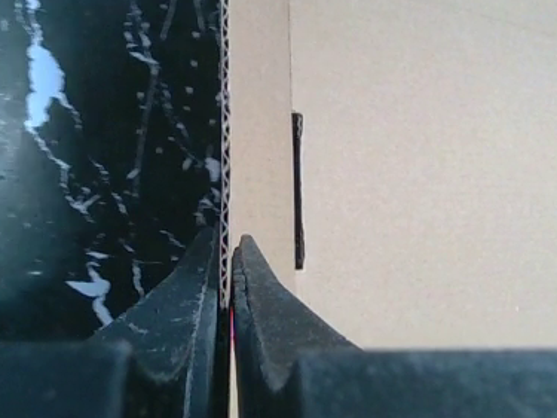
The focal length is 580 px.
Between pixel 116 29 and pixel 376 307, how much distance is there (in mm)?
155

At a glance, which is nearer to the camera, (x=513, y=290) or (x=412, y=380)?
(x=412, y=380)

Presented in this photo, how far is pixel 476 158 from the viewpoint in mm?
296

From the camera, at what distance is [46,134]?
0.187m

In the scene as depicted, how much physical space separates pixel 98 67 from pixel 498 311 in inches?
8.90

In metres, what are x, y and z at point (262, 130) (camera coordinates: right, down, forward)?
(-0.006, -0.027, 0.195)

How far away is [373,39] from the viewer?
259 mm

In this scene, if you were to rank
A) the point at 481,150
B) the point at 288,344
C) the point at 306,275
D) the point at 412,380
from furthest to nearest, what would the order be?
1. the point at 481,150
2. the point at 306,275
3. the point at 288,344
4. the point at 412,380

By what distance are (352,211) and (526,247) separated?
122mm

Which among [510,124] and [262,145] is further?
[510,124]

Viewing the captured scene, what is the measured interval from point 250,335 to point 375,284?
0.177 meters

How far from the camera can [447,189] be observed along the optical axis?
0.284 meters

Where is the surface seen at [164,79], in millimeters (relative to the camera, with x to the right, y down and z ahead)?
(-42, -48, 210)

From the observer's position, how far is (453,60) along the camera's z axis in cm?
28.9

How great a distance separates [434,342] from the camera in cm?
27.6

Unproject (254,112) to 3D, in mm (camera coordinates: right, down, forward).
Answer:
(-8, -32, 189)

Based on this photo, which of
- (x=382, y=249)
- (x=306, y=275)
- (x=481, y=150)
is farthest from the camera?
(x=481, y=150)

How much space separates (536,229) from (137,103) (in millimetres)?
228

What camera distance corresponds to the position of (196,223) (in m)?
0.217

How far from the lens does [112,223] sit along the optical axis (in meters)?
0.199

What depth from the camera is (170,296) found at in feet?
0.324

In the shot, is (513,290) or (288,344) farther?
(513,290)

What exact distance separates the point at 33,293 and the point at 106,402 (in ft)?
0.554
